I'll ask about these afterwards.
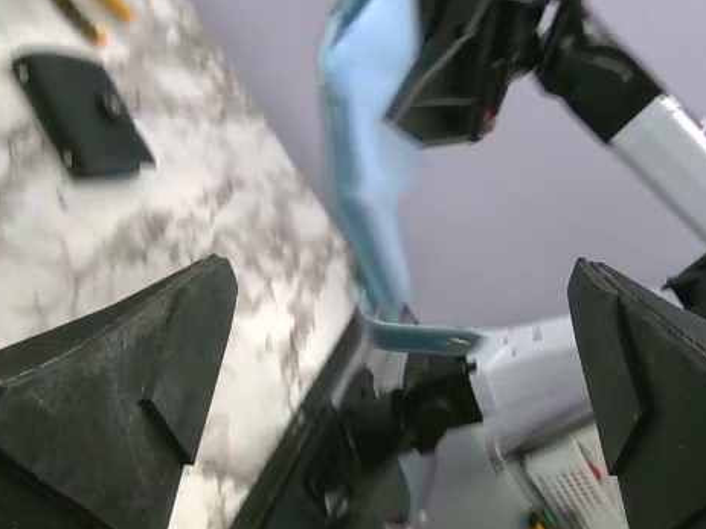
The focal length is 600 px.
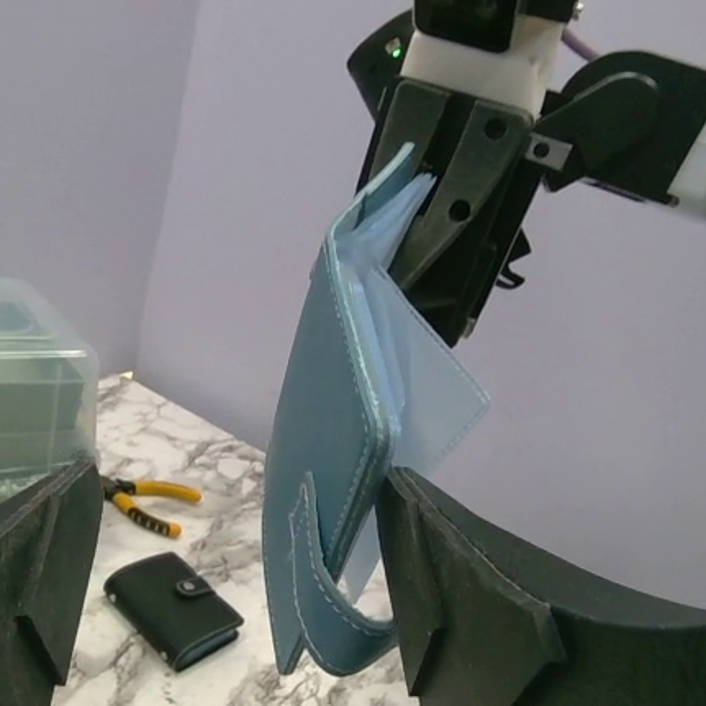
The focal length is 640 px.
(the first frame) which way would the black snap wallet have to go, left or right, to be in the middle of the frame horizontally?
Right
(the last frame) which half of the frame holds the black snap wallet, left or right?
Left
